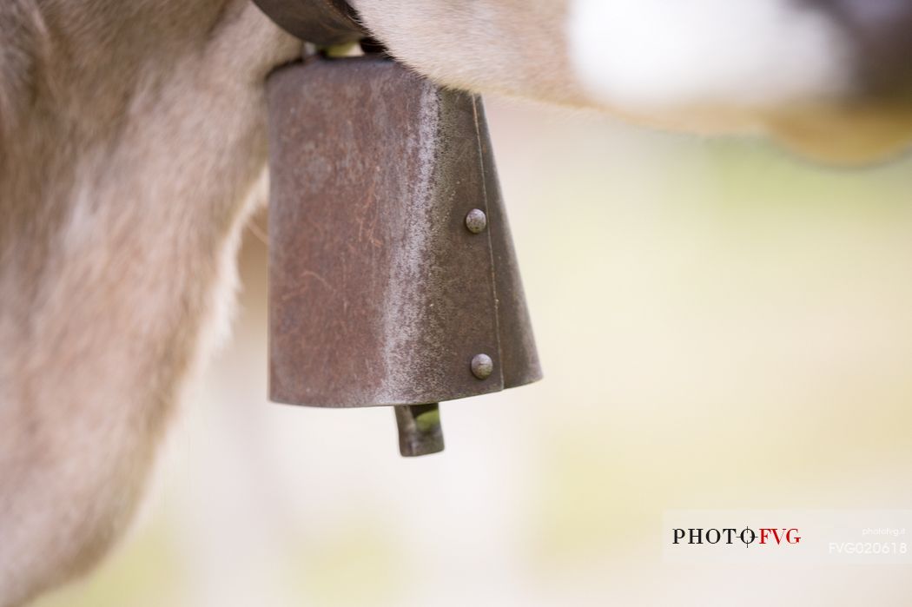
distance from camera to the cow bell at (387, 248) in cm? Around 54.3 centimetres.
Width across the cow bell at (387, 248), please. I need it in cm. Around 9.6 centimetres.
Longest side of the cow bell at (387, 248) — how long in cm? Around 16.0 centimetres.
